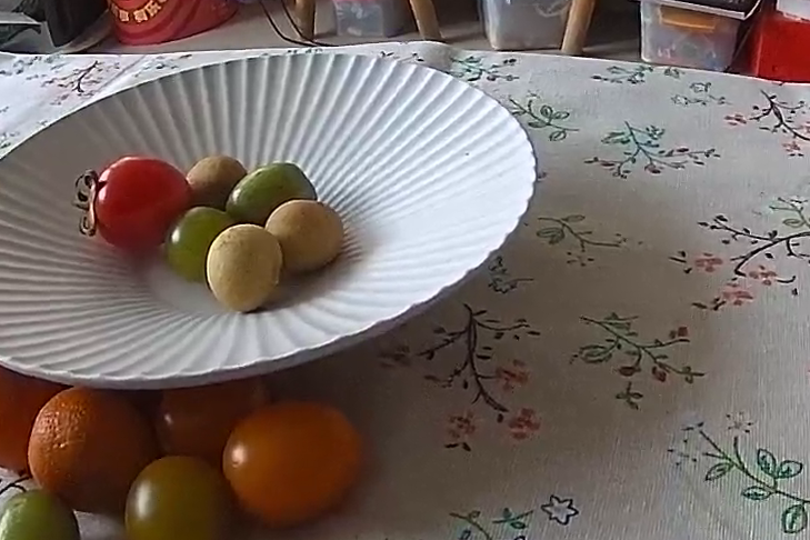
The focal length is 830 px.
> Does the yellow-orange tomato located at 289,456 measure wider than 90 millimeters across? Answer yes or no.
no
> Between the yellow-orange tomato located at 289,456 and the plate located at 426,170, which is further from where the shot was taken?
The farther one is the plate.
